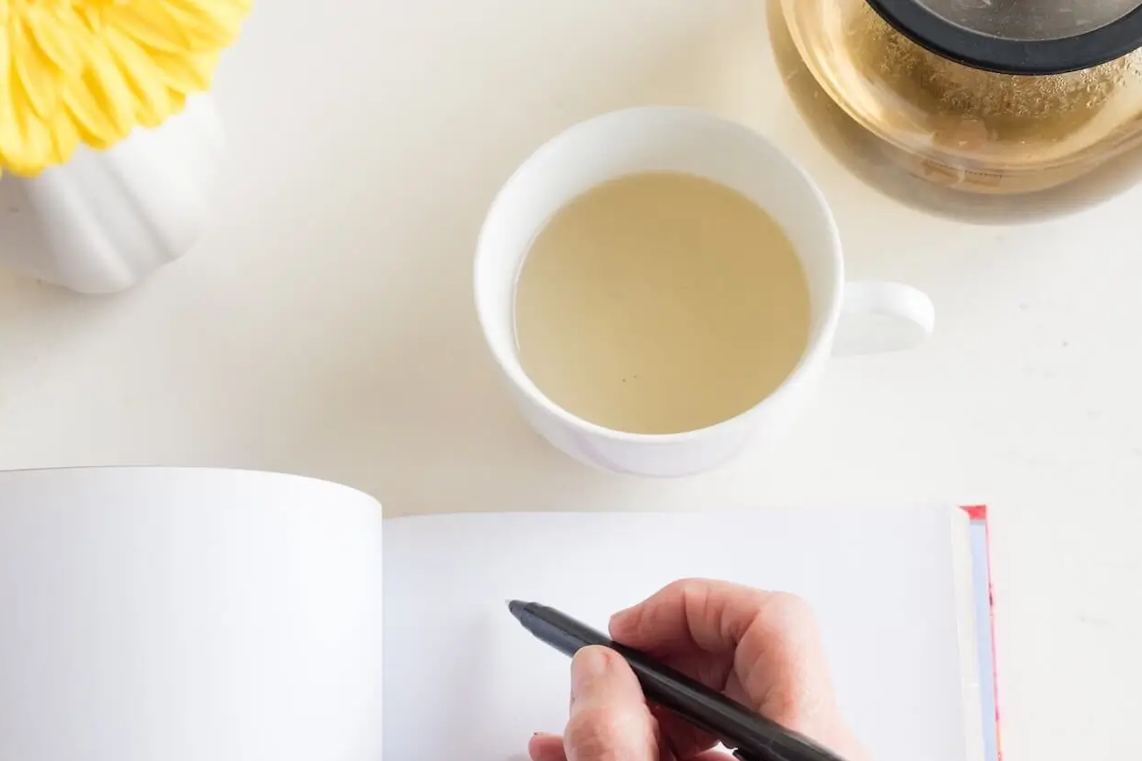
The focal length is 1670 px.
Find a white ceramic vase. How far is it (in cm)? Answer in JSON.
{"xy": [95, 203], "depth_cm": 55.3}
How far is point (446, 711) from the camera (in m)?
0.577
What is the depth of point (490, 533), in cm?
58.4
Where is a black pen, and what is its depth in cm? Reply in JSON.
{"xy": [720, 720], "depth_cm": 49.5}
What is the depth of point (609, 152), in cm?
56.0
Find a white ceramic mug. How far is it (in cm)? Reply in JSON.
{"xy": [732, 170], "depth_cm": 56.3}
